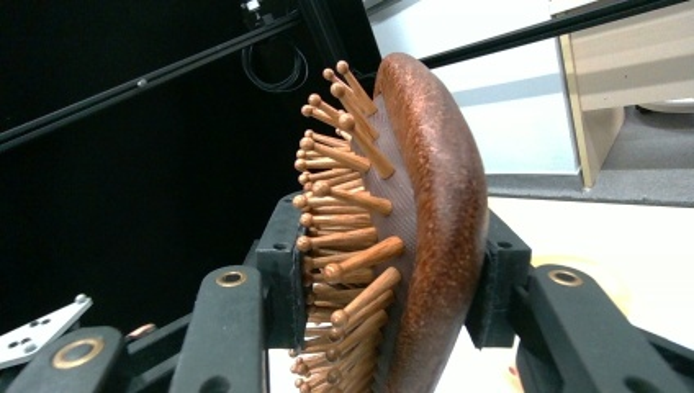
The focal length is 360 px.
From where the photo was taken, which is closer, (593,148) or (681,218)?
(681,218)

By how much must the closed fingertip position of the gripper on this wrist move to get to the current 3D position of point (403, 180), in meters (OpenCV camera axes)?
(0.005, -0.010, -0.027)

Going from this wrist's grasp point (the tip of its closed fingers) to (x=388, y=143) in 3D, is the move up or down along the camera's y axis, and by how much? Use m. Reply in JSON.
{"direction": "up", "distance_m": 0.020}

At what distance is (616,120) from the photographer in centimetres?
155.9

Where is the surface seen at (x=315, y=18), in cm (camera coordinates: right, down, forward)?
(-11.7, -67.0, 134.1)

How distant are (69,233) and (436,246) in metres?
1.288

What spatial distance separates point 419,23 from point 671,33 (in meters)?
0.789

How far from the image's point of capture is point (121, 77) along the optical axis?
107.0cm

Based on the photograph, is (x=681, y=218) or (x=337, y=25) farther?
(x=337, y=25)

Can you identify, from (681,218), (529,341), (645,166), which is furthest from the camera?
(645,166)

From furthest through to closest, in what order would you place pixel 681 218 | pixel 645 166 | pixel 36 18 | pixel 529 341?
1. pixel 645 166
2. pixel 36 18
3. pixel 681 218
4. pixel 529 341

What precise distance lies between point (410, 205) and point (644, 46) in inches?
54.37

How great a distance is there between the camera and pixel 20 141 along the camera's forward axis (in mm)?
924

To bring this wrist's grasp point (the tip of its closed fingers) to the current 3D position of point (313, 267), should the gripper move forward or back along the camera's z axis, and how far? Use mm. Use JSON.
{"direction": "back", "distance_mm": 23}

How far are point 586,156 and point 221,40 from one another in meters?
1.414

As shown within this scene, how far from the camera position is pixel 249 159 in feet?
4.553

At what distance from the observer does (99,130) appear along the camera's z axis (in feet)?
3.456

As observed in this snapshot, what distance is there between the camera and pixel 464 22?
1306 mm

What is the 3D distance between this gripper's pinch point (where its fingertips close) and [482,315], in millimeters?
42

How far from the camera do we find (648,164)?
1.364 m

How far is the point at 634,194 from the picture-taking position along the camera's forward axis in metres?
1.270

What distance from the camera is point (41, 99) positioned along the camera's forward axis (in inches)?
37.77

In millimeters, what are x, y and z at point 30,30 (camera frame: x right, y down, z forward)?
(-839, -440, 941)

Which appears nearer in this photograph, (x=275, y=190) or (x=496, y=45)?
(x=496, y=45)

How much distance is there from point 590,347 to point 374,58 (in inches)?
57.55

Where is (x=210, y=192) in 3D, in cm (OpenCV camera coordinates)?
(-49.6, -1.3, 129.9)

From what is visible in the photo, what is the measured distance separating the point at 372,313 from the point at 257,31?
1401 mm
